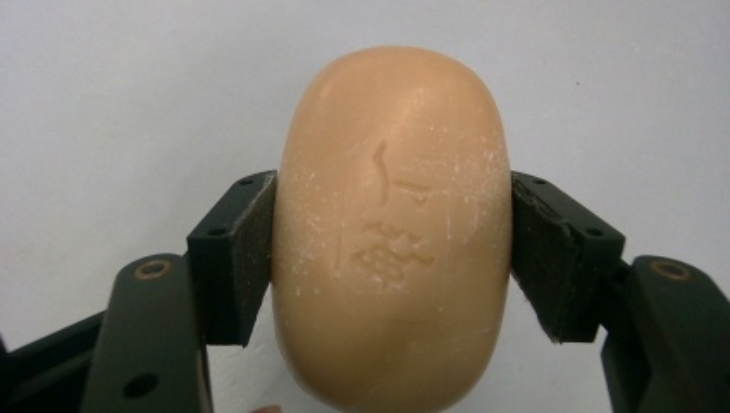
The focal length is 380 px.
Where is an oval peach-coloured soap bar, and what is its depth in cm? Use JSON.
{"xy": [393, 212], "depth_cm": 7.6}
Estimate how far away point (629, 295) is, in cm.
6.7
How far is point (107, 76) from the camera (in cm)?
17.6
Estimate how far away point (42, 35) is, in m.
0.179
